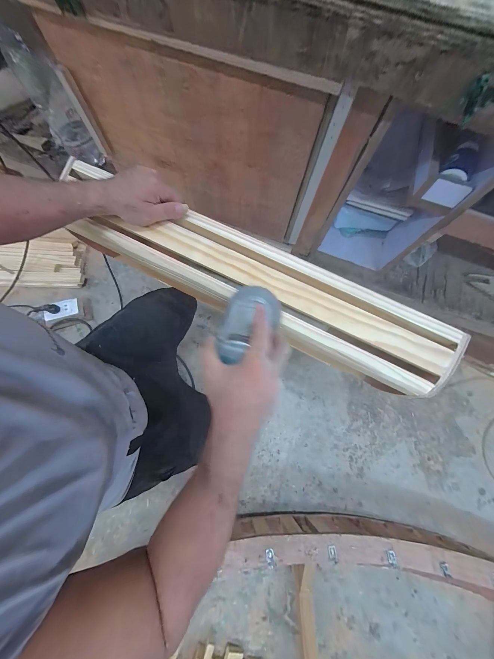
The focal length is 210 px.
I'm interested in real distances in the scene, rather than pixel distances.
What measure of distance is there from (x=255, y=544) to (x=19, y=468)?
639mm

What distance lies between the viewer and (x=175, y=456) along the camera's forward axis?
0.514m

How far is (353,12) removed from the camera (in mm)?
225

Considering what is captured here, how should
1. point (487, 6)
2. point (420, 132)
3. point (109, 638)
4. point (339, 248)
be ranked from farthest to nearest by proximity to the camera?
point (339, 248), point (420, 132), point (487, 6), point (109, 638)

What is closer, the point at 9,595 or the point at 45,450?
the point at 9,595

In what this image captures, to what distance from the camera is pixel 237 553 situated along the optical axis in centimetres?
54.8

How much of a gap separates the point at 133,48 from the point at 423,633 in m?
1.586

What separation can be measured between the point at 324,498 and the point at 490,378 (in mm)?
811

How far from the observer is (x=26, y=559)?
0.146 metres

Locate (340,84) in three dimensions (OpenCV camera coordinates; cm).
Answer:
(13.0, -34.0, 29.5)

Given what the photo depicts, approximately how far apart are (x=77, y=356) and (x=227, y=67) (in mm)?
481

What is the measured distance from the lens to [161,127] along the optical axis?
453mm

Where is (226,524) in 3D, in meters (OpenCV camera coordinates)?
(-0.023, 0.224, 0.244)

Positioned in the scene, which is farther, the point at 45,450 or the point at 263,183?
the point at 263,183

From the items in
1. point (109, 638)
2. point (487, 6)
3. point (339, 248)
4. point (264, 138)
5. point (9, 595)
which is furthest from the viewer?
point (339, 248)

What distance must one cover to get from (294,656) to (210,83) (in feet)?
4.566

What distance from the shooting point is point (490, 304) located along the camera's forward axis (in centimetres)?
62.4

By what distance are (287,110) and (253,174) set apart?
5.92 inches

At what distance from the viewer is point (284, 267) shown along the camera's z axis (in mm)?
342

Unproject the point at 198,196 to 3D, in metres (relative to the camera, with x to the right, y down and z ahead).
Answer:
(-0.138, -0.377, 0.603)

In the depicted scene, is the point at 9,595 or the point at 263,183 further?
the point at 263,183

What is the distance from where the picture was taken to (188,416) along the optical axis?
555 mm

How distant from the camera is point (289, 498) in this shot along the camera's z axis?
2.434 ft
